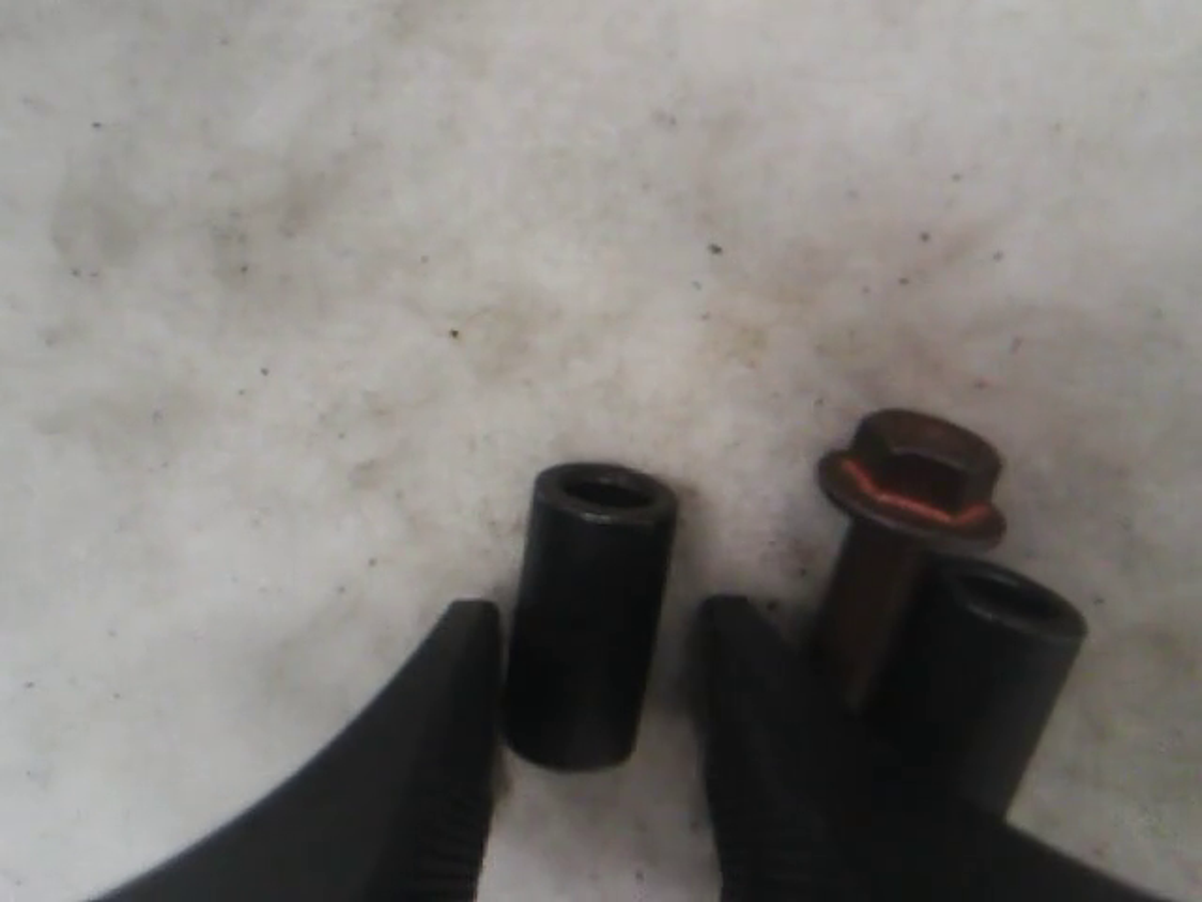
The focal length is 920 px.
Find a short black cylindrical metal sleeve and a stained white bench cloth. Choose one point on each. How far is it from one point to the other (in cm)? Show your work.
Short black cylindrical metal sleeve: at (596, 562), depth: about 10.2 cm
Stained white bench cloth: at (284, 284), depth: about 11.6 cm
Offset across the image: about 5.1 cm
Depth offset = 11.6 - 10.2 = 1.4 cm
Straight-line distance = sqrt(offset across the image^2 + depth offset^2) = sqrt(5.1^2 + 1.4^2) = 5.3 cm
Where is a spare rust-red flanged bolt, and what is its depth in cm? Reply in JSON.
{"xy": [906, 491], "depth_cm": 9.5}
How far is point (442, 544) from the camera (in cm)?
12.2
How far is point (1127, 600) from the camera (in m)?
0.11
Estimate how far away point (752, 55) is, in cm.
10.1
